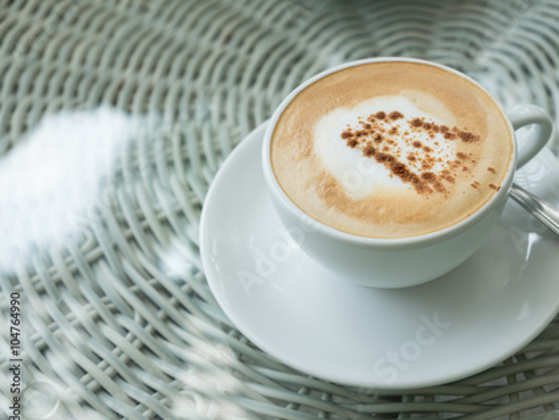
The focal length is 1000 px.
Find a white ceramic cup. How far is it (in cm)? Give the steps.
Pixel: (413, 248)
Endpoints: (300, 245), (551, 131)
Apparent size = sqrt((551 - 300)^2 + (245 - 131)^2) = 276 px
Physical size: about 10.6 cm
Depth = focal length * physical size / apparent size = 1000 * 10.6 / 276 = 38.4 cm
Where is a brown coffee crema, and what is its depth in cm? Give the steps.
Pixel: (395, 143)
Endpoints: (273, 151), (511, 146)
Apparent size = sqrt((511 - 273)^2 + (151 - 146)^2) = 238 px
Physical size: about 9.5 cm
Depth = focal length * physical size / apparent size = 1000 * 9.5 / 238 = 39.9 cm
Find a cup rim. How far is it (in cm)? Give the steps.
Pixel: (382, 240)
Endpoints: (262, 155), (509, 187)
Apparent size = sqrt((509 - 262)^2 + (187 - 155)^2) = 249 px
Physical size: about 9.4 cm
Depth = focal length * physical size / apparent size = 1000 * 9.4 / 249 = 37.8 cm
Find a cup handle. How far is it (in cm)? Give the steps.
Pixel: (530, 135)
Endpoints: (529, 105), (530, 158)
Apparent size = sqrt((530 - 529)^2 + (158 - 105)^2) = 53 px
Physical size: about 2.2 cm
Depth = focal length * physical size / apparent size = 1000 * 2.2 / 53 = 41.5 cm
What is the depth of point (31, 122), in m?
0.50
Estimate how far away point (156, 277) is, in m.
0.45
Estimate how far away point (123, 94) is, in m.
0.52
